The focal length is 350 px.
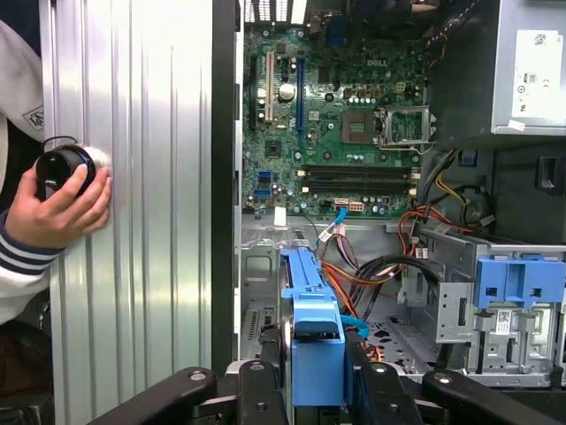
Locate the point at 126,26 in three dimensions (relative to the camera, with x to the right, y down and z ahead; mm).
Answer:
(-208, -253, 461)

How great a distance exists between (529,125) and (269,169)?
0.28 metres

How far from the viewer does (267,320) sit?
0.44 meters

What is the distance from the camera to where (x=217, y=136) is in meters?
0.31

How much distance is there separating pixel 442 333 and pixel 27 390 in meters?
0.79

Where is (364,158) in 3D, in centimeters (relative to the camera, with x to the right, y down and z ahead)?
(10.8, -7.8, 46.3)

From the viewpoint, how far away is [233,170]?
0.31 m

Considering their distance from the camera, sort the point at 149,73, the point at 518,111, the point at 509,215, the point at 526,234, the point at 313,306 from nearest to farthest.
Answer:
1. the point at 313,306
2. the point at 518,111
3. the point at 526,234
4. the point at 509,215
5. the point at 149,73

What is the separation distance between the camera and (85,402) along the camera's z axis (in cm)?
50.1

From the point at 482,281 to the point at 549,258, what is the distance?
72 millimetres

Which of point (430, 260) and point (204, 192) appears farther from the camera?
point (204, 192)

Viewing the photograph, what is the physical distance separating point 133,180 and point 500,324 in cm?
46.5

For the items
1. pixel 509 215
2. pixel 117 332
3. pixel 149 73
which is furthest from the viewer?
pixel 117 332

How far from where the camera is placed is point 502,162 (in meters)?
0.46

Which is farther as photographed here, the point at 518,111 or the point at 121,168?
the point at 121,168

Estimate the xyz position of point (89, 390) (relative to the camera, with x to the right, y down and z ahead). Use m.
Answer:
(-0.279, 0.252, 0.500)

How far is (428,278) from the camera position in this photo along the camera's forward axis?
0.39m

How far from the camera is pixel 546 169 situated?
33.3cm

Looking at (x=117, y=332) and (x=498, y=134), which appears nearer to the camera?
(x=498, y=134)

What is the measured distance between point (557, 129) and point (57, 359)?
2.200 ft

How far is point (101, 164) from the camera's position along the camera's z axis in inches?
18.57

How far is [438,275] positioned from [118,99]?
45.9 cm

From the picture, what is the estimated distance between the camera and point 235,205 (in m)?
0.32
